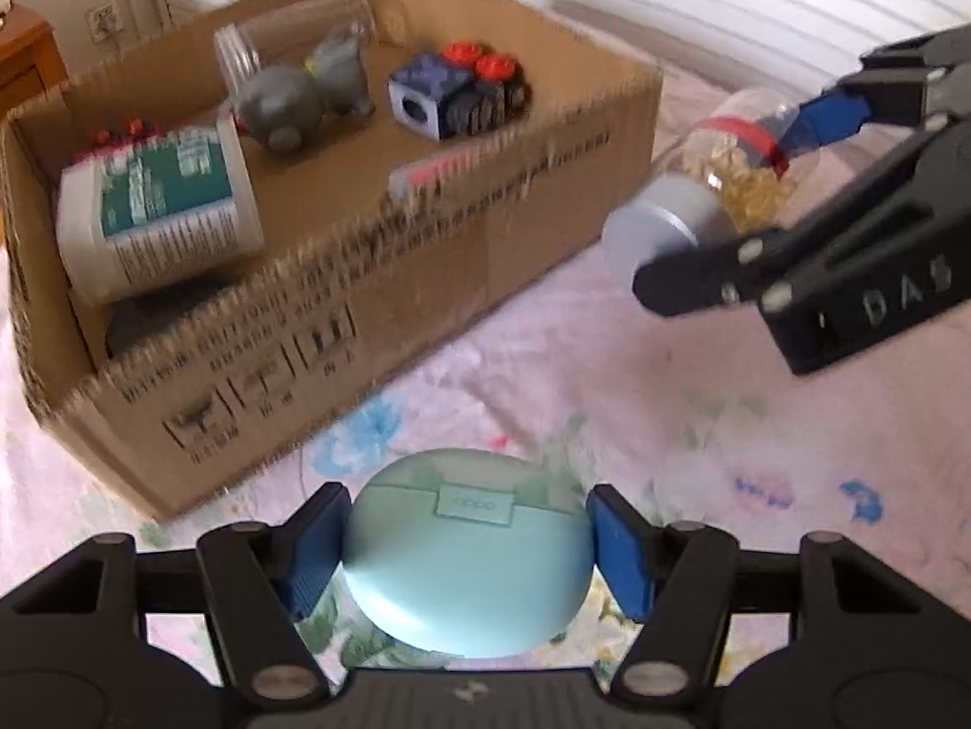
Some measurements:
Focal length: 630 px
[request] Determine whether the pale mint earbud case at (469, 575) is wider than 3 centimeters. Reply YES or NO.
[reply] YES.
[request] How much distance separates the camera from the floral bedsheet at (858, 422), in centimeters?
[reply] Roughly 21.7 centimeters.
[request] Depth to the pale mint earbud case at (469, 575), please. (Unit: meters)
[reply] Maybe 0.127 meters.
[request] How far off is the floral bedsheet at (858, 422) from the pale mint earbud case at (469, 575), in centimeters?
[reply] Looks like 18.0 centimeters.
